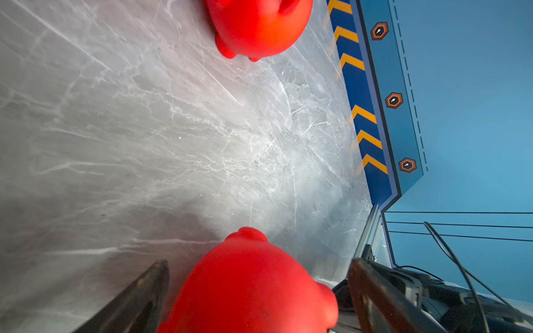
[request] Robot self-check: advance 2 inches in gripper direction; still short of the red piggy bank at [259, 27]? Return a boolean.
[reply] True
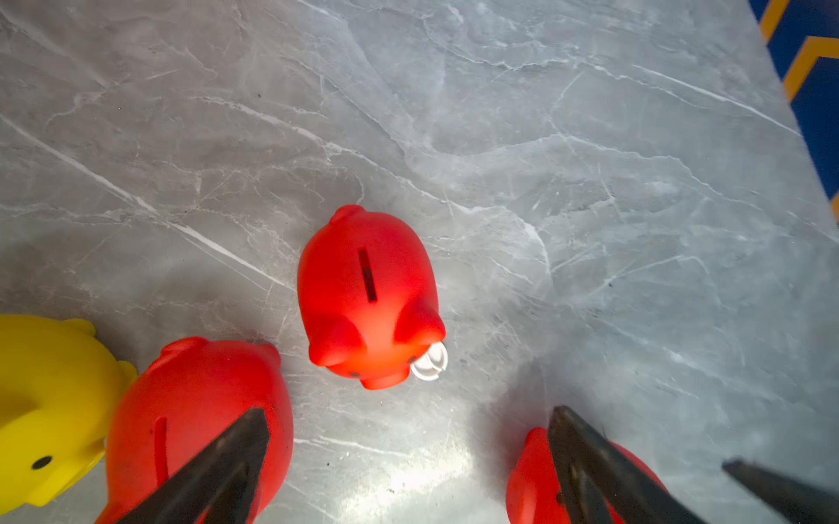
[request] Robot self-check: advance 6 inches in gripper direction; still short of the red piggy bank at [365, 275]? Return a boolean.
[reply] False
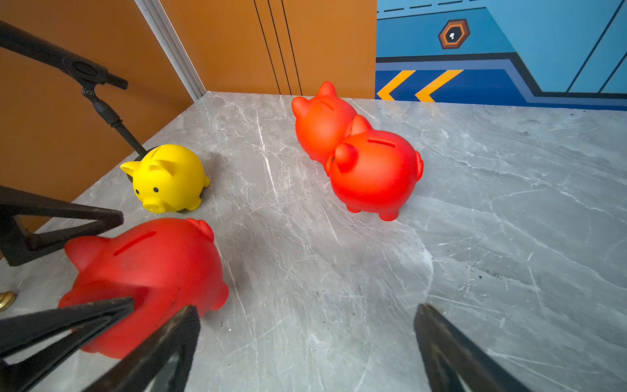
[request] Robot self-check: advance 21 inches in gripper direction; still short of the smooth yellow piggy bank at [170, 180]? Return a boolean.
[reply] False
